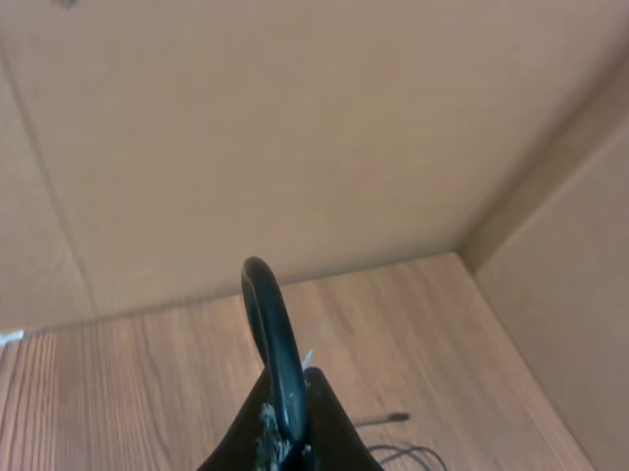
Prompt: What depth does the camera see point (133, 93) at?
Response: Close to 34.1 centimeters.

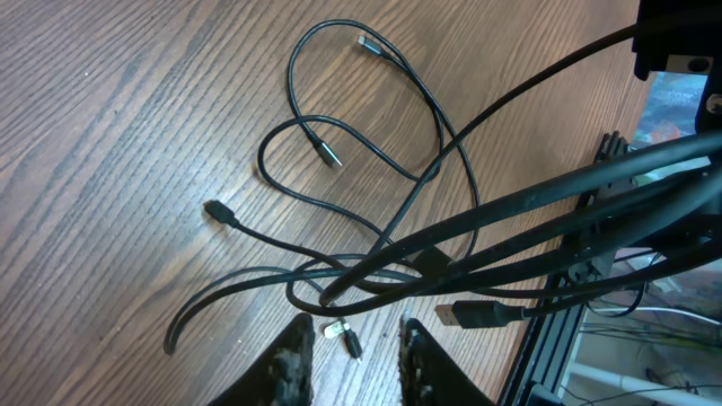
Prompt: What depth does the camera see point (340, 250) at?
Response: Close to 34.9 centimeters.

